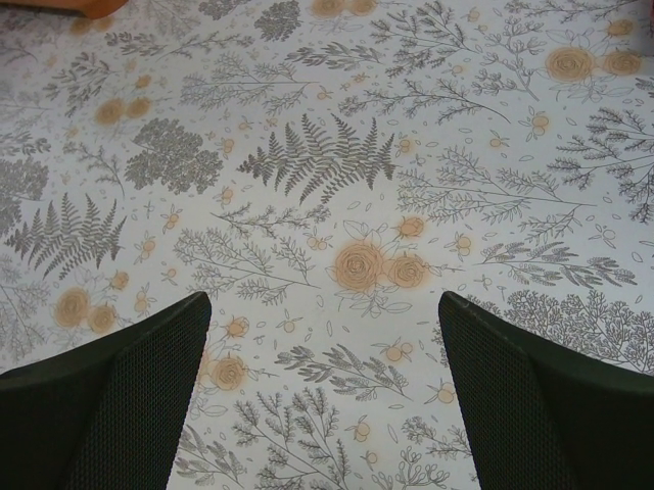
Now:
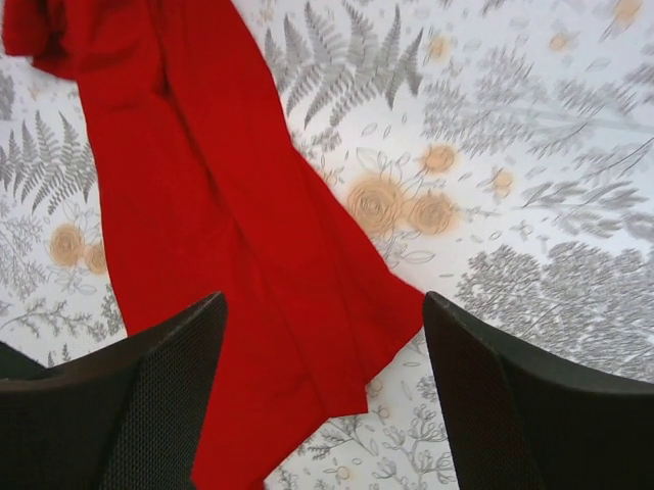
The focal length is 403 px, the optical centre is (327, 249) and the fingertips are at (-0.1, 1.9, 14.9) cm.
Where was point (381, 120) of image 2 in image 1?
[362, 200]
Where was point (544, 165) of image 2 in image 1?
[495, 230]
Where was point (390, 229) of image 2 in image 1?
[373, 284]
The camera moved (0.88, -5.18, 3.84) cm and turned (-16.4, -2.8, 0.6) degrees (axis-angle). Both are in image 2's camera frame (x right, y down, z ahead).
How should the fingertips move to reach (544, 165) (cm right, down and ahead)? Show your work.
In image 1: (495, 230)
Lens distortion: small
Corrected for the turn = (495, 230) rotated by (16.4, 2.8, -0.6) degrees = (529, 105)
Disparity in y = 105 - 165 = -60 px
Pixels from centre = 105 - 249 = -144 px
Depth = (focal length · move down - pixels from centre · move ahead) / disparity = (403 · (-5.18) - (-144) · 3.84) / (-60) = (-2087.54 - (-552.96)) / (-60) = -1534.58 / (-60) = 25.6 cm
Right of the camera ≈ 13.9 cm
Down from the camera ≈ -5.4 cm
From the fingertips = (right, down, depth) - fingertips = (13.9, -5.4, 25.6) - (-0.1, 1.9, 14.9) = (14.0, -7.3, 10.7) cm
If I closed now, would that point be between the fingertips? no
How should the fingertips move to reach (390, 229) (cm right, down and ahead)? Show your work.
In image 1: (373, 284)
Lens distortion: small
Corrected for the turn = (373, 284) rotated by (16.4, 2.8, -0.6) degrees = (394, 167)
Disparity in y = 167 - 229 = -62 px
Pixels from centre = 167 - 249 = -82 px
Depth = (focal length · move down - pixels from centre · move ahead) / disparity = (403 · (-5.18) - (-82) · 3.84) / (-62) = (-2087.54 - (-314.88)) / (-62) = -1772.66 / (-62) = 28.6 cm
Right of the camera = (x - centre x) · depth / focal length = (390 - 327) · 28.6 / 403 = 4.5 cm
Down from the camera = (y - centre y) · depth / focal length = (229 - 249) · 28.6 / 403 = -1.4 cm
From the fingertips = (right, down, depth) - fingertips = (4.5, -1.4, 28.6) - (-0.1, 1.9, 14.9) = (4.6, -3.3, 13.7) cm
If I closed now, would that point be between the fingertips? no
